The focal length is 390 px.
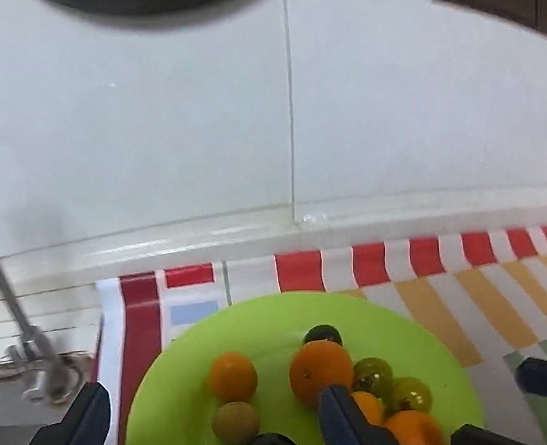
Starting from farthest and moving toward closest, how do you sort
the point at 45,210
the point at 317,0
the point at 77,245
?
the point at 77,245, the point at 45,210, the point at 317,0

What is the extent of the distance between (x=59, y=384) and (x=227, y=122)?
240 millimetres

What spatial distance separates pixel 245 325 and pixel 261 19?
22.5 cm

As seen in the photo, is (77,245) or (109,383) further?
(77,245)

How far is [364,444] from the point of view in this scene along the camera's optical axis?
82 mm

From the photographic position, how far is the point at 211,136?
29.2 centimetres

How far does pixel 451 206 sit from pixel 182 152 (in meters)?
0.275

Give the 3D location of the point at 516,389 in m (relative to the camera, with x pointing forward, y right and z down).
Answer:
(0.230, 0.189, 0.113)

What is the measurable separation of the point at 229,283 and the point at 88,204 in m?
0.136

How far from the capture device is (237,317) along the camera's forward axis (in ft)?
0.903

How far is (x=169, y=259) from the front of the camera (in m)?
0.312

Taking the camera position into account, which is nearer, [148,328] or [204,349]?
[204,349]

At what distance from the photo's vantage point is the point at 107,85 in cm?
25.0

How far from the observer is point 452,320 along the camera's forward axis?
29.7 cm

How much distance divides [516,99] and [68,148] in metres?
0.431

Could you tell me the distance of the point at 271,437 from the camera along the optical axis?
18.1cm

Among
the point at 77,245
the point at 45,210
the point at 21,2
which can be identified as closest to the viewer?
the point at 21,2

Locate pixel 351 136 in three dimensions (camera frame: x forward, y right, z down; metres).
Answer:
(0.321, 0.067, -0.074)

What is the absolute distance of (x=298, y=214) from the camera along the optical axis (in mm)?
345

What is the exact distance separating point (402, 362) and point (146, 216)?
22.9cm

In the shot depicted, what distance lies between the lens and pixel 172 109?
0.895 ft

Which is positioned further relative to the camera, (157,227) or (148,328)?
(157,227)

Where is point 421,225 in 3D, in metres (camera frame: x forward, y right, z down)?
(0.366, 0.148, -0.001)
